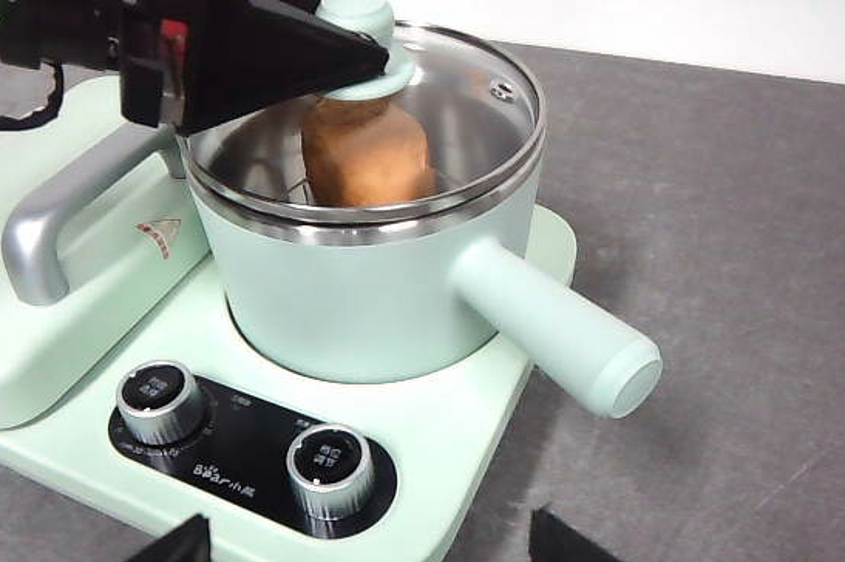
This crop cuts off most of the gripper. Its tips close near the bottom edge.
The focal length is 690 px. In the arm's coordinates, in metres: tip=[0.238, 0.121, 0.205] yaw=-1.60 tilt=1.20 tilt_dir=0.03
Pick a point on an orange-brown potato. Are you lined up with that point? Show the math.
Orange-brown potato: pixel (368, 147)
Where the gripper would land if lowered vertically: below the picture
Gap right in the picture ~ -0.005 m
Gap up in the picture ~ 0.214 m
Picture right, in the arm's axes = (cos(yaw), sin(yaw)) = (cos(-1.60), sin(-1.60)) = (-0.029, -1.000)
Picture up, in the arm's axes = (-sin(yaw), cos(yaw)) = (1.000, -0.029)
Move = gap right * picture right + gap up * picture up = -0.005 * (-0.029, -1.000) + 0.214 * (1.000, -0.029) = (0.214, -0.001) m
Goal = tip + move = (0.238, 0.121) + (0.214, -0.001) = (0.452, 0.120) m
Distance to move = sqrt(0.214**2 + (-0.001)**2) = 0.214 m
Lined up (within 0.02 m)? 0.214 >= 0.02, so no
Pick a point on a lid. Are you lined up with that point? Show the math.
Lid: pixel (478, 79)
Where the gripper would land if lowered vertically: below the picture
Gap right in the picture ~ 0.046 m
Gap up in the picture ~ 0.262 m
Picture right, in the arm's axes = (cos(yaw), sin(yaw)) = (cos(-1.60), sin(-1.60)) = (-0.029, -1.000)
Picture up, in the arm's axes = (-sin(yaw), cos(yaw)) = (1.000, -0.029)
Move = gap right * picture right + gap up * picture up = 0.046 * (-0.029, -1.000) + 0.262 * (1.000, -0.029) = (0.261, -0.054) m
Goal = tip + move = (0.238, 0.121) + (0.261, -0.054) = (0.499, 0.067) m
Distance to move = sqrt(0.261**2 + (-0.054)**2) = 0.267 m
Lined up (within 0.02 m)? 0.267 >= 0.02, so no
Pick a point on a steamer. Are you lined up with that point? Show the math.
Steamer: pixel (354, 295)
Where the gripper would land if lowered vertically: below the picture
Gap right in the picture ~ -0.014 m
Gap up in the picture ~ 0.154 m
Picture right, in the arm's axes = (cos(yaw), sin(yaw)) = (cos(-1.60), sin(-1.60)) = (-0.029, -1.000)
Picture up, in the arm's axes = (-sin(yaw), cos(yaw)) = (1.000, -0.029)
Move = gap right * picture right + gap up * picture up = -0.014 * (-0.029, -1.000) + 0.154 * (1.000, -0.029) = (0.154, 0.010) m
Goal = tip + move = (0.238, 0.121) + (0.154, 0.010) = (0.392, 0.131) m
Distance to move = sqrt(0.154**2 + 0.010**2) = 0.154 m
Lined up (within 0.02 m)? 0.154 >= 0.02, so no
